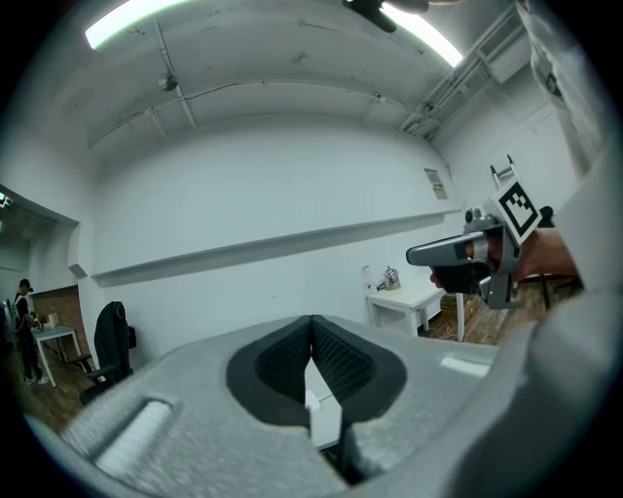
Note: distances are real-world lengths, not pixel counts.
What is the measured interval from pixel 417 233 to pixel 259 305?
203.8 centimetres

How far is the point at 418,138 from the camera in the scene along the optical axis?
6.397 feet

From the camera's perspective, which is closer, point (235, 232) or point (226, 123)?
point (235, 232)

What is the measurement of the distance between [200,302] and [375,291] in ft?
5.538

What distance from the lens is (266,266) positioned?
129.9 centimetres

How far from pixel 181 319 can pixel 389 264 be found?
2.243 meters

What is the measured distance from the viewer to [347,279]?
140.4 cm

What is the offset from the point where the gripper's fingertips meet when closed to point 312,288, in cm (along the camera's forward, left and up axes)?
(122.5, -2.0, -34.4)

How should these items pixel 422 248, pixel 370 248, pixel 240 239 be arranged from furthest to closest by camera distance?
pixel 370 248 > pixel 240 239 > pixel 422 248

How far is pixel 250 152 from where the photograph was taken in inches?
51.21

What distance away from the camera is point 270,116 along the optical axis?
1436mm

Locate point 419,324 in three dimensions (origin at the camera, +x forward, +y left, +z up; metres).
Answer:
(1.490, -1.396, -1.008)

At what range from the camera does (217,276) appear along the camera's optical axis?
1206mm

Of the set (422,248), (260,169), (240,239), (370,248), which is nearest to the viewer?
(422,248)

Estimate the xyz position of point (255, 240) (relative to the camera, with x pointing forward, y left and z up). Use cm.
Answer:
(117.2, 45.1, 4.3)

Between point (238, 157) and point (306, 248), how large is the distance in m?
1.159

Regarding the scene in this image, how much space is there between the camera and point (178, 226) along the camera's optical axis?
1.060 metres

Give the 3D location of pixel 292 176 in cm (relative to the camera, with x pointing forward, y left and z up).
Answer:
(133.2, 16.8, 67.1)

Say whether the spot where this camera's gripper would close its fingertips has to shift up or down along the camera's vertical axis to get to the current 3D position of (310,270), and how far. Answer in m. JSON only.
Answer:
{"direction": "down", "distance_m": 0.182}

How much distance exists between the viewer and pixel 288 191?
51.07 inches

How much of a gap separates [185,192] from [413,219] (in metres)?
2.646

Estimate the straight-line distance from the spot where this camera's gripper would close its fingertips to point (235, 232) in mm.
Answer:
1228

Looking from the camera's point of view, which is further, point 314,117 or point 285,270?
point 314,117

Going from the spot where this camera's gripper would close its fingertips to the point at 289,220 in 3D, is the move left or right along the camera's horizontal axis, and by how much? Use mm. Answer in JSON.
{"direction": "left", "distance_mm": 184}

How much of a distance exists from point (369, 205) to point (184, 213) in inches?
71.01

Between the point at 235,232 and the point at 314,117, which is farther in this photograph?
the point at 314,117

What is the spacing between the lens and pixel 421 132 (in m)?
1.914
